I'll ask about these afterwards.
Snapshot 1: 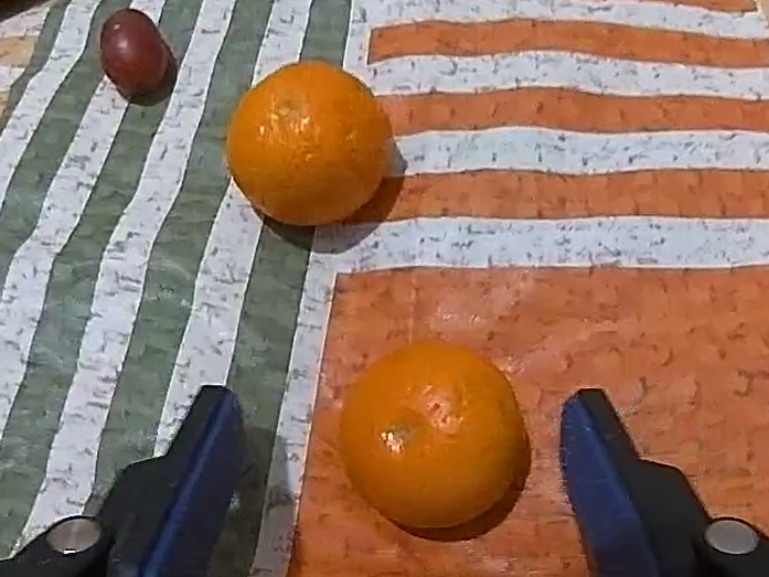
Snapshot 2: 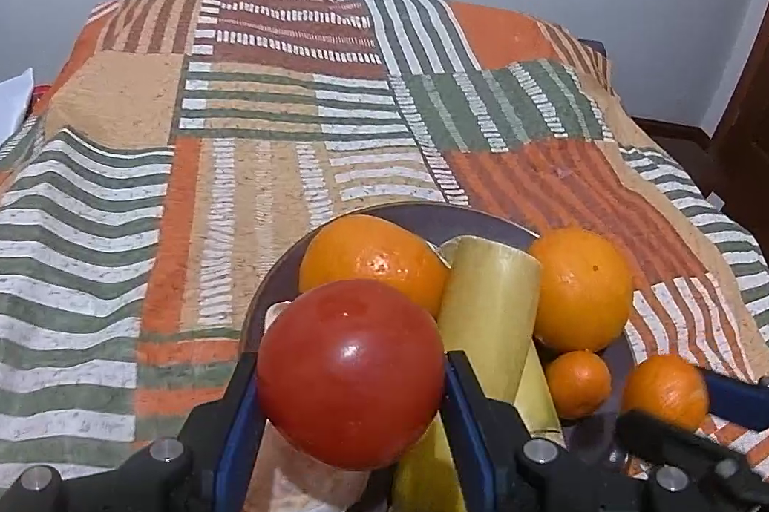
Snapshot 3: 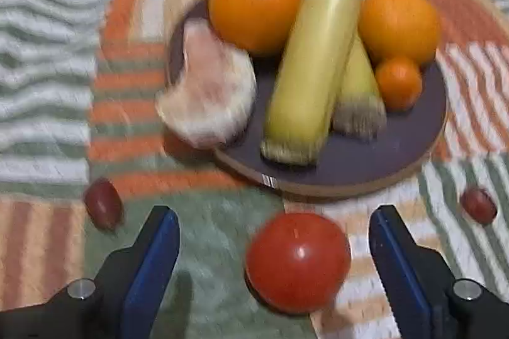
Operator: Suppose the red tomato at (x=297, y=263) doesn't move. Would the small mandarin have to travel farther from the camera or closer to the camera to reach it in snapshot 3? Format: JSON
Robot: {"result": "closer"}
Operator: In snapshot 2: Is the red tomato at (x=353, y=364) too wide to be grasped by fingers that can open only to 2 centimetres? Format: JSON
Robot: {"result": true}
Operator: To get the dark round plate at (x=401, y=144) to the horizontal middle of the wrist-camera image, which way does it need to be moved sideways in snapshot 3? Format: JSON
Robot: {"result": "left"}
